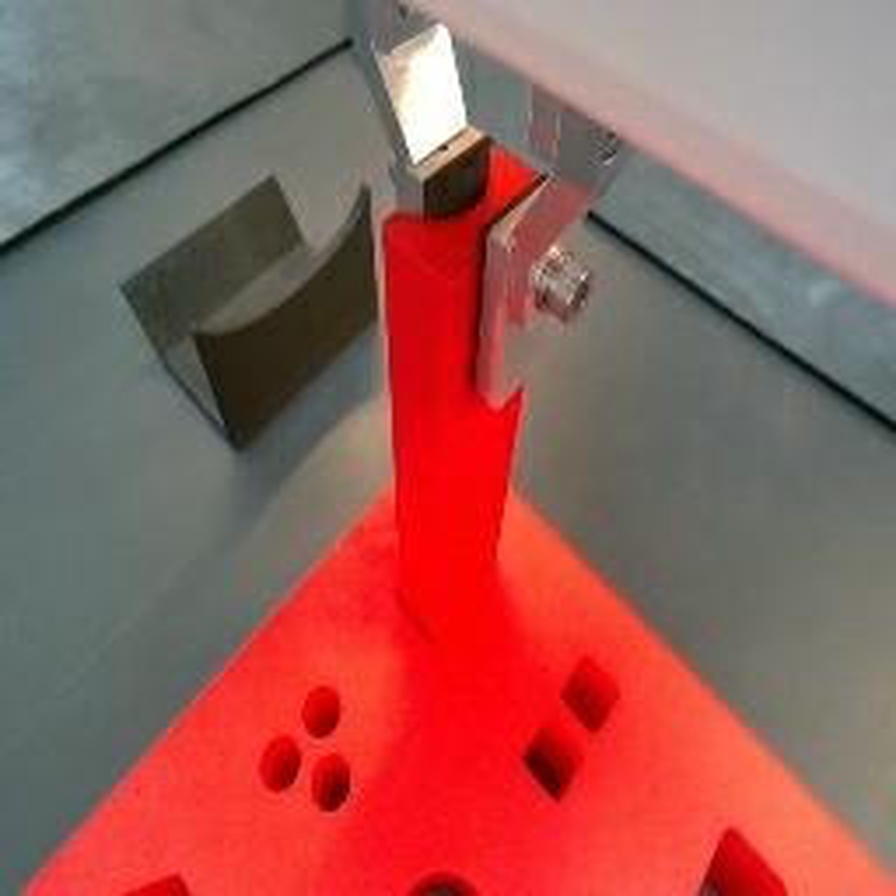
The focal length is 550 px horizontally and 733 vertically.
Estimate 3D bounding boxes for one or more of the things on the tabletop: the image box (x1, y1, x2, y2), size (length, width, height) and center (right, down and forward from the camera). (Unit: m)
1. gray curved bracket: [122, 178, 378, 448], [0.116, 0.107, 0.067], [-0.122, -0.077, 0.339] m

